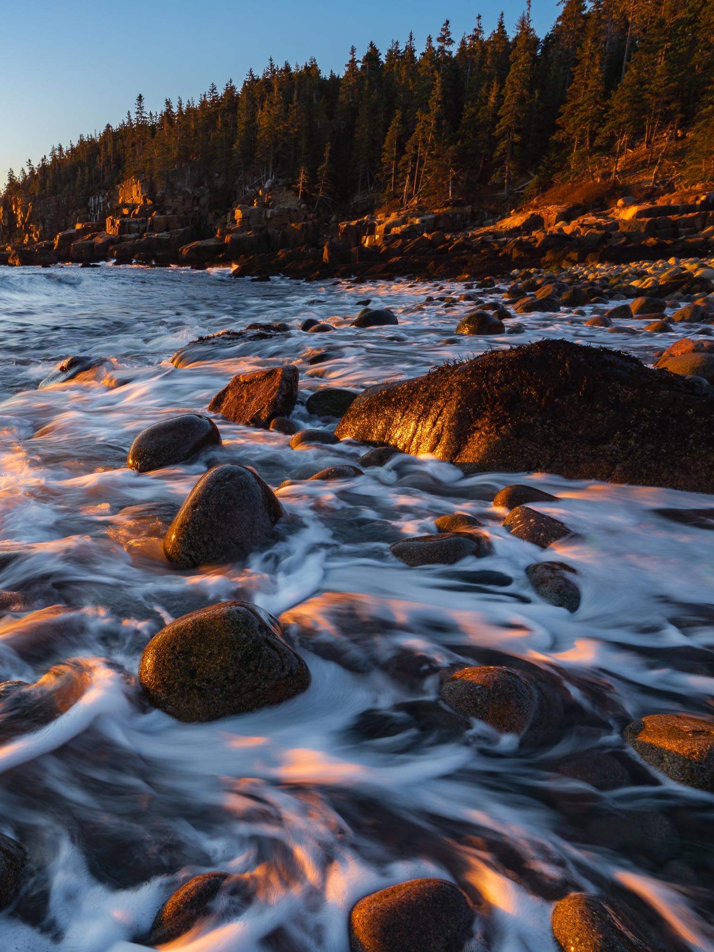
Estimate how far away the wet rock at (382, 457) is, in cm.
494.9
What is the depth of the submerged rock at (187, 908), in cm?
166.5
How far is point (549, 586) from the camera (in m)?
3.17
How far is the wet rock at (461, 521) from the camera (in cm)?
377.5
